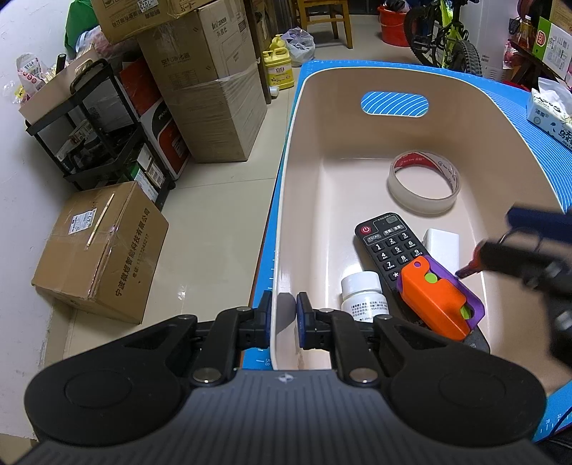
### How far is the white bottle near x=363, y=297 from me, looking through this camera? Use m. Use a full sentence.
The white bottle near x=363, y=297 appears at a camera distance of 0.190m.

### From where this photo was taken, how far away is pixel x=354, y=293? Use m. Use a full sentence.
In camera coordinates, pixel x=354, y=293 has a depth of 0.195m.

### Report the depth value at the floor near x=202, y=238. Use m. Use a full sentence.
The distance between the lens and the floor near x=202, y=238 is 0.863m.

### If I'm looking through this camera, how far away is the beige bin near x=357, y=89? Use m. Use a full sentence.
The image puts the beige bin near x=357, y=89 at a depth of 0.248m.

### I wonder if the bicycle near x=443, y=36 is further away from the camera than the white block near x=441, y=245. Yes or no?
yes

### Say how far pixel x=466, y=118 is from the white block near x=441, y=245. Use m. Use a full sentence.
The distance of pixel x=466, y=118 from the white block near x=441, y=245 is about 0.153m.

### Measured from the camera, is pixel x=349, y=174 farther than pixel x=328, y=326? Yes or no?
yes

